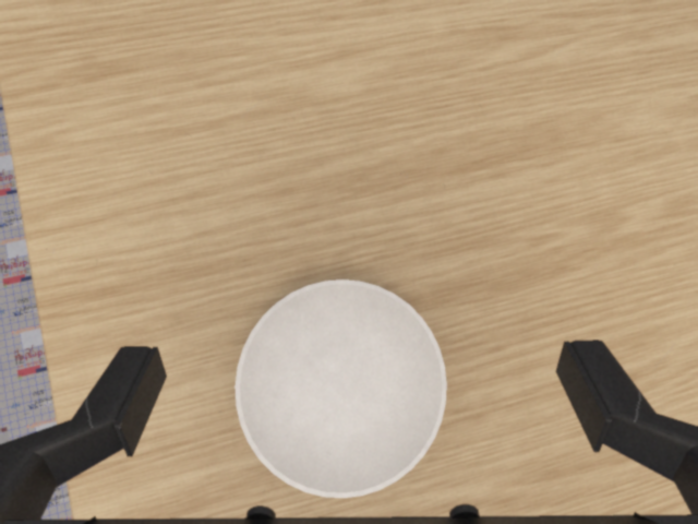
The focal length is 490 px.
Query: Depth to the surface at x=273, y=419, please. A rough figure will do.
Result: Roughly 34cm.
Query: Find the distance between the bowl at x=340, y=389 and the camera. A rough figure will do.
Result: Roughly 35cm.
Query: Compare the depth of the surface at x=351, y=1 and the surface at x=71, y=276. Which is farther?
Result: The surface at x=351, y=1.
Query: The surface at x=259, y=194 — depth? A rough figure will do.
Result: Roughly 37cm.
Query: More than 20cm between the camera and the surface at x=121, y=484? (yes/no)
Result: Yes.
